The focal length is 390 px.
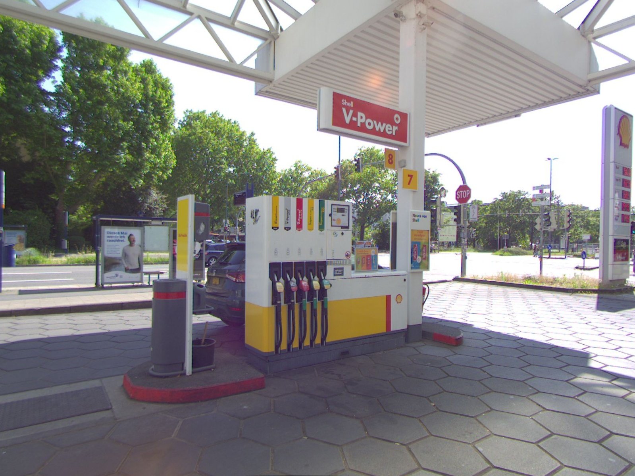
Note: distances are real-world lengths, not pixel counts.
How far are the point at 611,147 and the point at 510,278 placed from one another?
5614 mm

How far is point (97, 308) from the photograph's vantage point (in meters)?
8.01

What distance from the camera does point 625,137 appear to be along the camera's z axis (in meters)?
14.8

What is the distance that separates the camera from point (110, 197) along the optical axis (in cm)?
3906

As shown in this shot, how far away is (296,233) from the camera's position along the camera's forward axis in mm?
4551

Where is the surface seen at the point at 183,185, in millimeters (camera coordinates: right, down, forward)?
(-18804, -7035, 53994)

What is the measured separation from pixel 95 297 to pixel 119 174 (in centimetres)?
3526

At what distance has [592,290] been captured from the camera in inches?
478

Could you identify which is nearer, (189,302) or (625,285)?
(189,302)

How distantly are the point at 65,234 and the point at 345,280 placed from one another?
3856cm

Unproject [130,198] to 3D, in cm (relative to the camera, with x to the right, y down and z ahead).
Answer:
(-1907, -384, 3877)

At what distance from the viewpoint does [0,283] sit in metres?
12.5

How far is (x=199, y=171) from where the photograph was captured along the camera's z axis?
55273mm

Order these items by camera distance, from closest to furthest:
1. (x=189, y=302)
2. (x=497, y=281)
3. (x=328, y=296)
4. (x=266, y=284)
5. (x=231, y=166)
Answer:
1. (x=266, y=284)
2. (x=328, y=296)
3. (x=189, y=302)
4. (x=497, y=281)
5. (x=231, y=166)

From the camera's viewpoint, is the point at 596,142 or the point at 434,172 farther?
the point at 434,172

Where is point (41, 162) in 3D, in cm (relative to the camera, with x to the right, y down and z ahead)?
(-2425, -642, 3302)

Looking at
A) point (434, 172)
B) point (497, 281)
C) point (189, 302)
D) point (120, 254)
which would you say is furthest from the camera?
point (434, 172)

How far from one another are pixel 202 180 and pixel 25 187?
20.8m

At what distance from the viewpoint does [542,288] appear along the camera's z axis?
12.5 meters

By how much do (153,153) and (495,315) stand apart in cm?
3860

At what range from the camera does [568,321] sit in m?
7.60

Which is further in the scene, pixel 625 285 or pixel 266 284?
pixel 625 285

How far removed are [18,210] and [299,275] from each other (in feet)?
126
